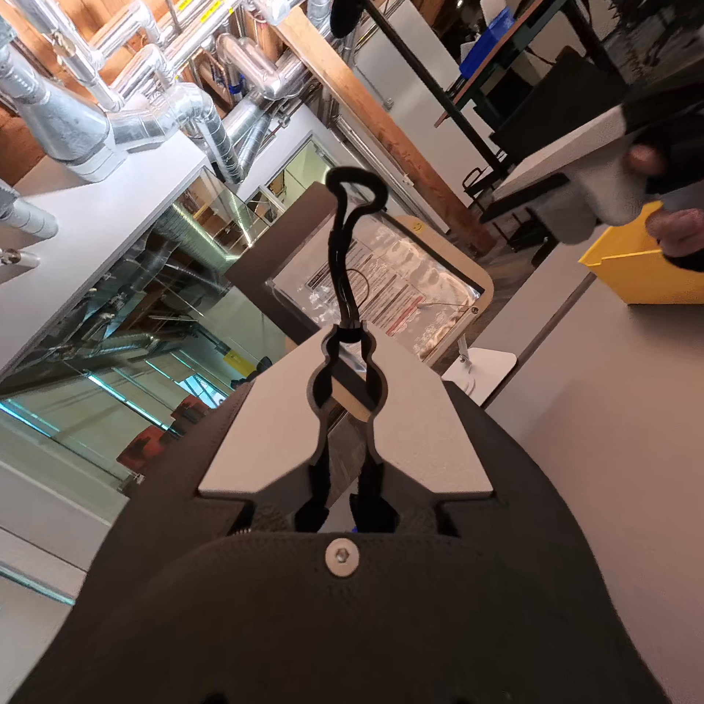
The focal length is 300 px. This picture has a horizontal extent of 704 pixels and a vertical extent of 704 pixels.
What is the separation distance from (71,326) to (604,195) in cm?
426.7

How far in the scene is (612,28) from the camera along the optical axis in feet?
13.111

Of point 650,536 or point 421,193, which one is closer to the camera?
point 650,536

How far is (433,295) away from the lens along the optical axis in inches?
20.17

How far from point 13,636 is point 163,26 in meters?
4.277

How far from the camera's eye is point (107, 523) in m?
2.449

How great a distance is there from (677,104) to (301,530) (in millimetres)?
703

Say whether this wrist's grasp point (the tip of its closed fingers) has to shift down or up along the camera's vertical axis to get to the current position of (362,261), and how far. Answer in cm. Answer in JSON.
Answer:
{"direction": "up", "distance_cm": 14.6}

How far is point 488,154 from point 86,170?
2.732m

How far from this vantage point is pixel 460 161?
15.810 ft

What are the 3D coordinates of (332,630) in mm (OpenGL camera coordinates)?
(-3, -40, -43)

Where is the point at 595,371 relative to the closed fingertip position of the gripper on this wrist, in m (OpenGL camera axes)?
(0.338, -0.042, -0.257)

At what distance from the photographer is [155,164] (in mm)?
2342

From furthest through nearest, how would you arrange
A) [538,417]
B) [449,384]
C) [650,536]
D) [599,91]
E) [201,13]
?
[201,13]
[599,91]
[538,417]
[650,536]
[449,384]

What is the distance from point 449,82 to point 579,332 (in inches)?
239.39

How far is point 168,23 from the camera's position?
6.942 feet

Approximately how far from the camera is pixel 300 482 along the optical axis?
0.228ft

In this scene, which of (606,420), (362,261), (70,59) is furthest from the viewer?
(70,59)

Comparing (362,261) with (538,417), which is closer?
(538,417)

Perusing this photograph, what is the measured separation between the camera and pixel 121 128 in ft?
6.841

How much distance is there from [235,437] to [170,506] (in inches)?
0.77

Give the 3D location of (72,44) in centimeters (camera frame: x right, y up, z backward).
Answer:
(-146.1, 160.5, -154.2)

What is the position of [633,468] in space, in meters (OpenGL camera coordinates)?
(0.288, -0.119, -0.302)

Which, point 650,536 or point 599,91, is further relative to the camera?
point 599,91

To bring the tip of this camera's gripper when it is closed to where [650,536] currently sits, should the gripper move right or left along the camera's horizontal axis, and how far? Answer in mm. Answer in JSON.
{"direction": "right", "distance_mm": 263}

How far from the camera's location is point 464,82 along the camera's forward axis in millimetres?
2024

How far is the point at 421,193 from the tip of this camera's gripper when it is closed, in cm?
326.5
